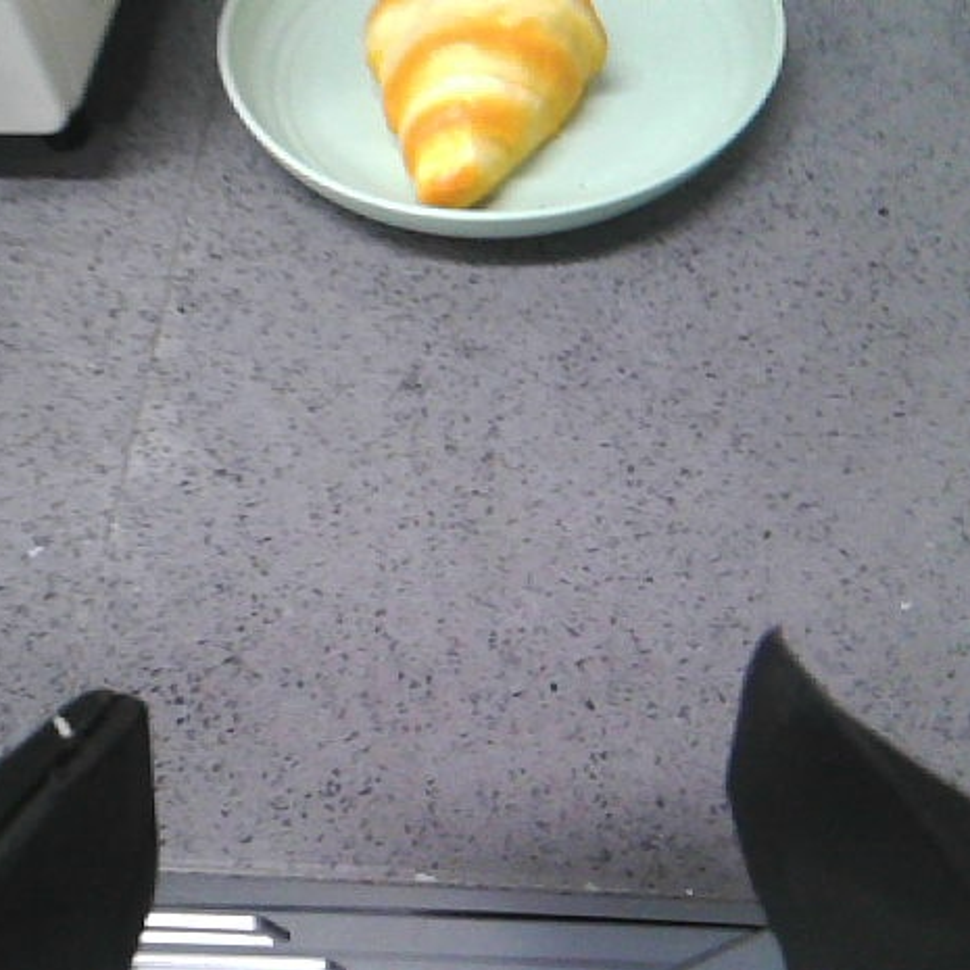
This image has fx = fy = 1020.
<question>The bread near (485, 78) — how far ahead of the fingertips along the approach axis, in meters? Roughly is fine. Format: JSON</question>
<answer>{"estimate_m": 0.26}</answer>
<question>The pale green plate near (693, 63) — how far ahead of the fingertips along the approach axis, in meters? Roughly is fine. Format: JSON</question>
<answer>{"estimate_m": 0.30}</answer>
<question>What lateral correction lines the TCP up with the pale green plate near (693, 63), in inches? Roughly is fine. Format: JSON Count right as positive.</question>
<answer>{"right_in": 4}</answer>
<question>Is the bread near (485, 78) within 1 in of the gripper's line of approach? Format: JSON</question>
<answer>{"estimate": false}</answer>
